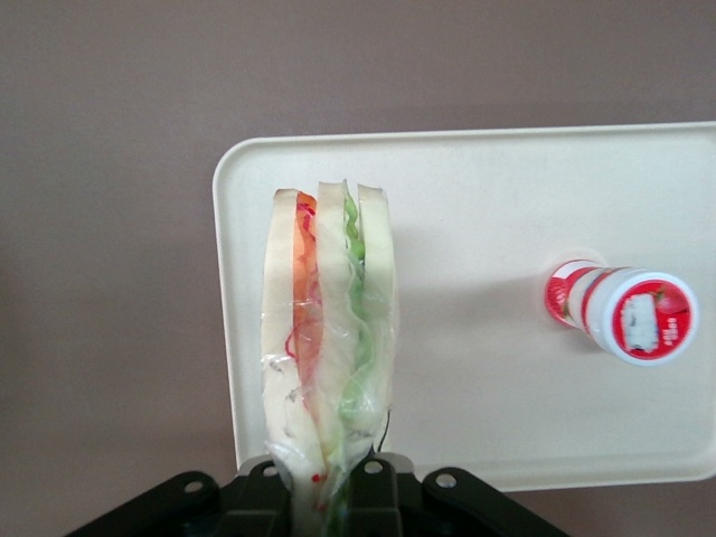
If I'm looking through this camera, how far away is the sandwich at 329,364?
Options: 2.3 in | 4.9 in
4.9 in
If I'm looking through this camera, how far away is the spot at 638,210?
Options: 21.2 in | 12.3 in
12.3 in
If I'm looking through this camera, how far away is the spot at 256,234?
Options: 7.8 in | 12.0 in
12.0 in
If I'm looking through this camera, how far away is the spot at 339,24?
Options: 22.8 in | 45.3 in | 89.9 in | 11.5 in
11.5 in
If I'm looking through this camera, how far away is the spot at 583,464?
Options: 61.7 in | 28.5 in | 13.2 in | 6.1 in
13.2 in
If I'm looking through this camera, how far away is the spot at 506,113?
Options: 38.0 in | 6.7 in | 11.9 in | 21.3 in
11.9 in
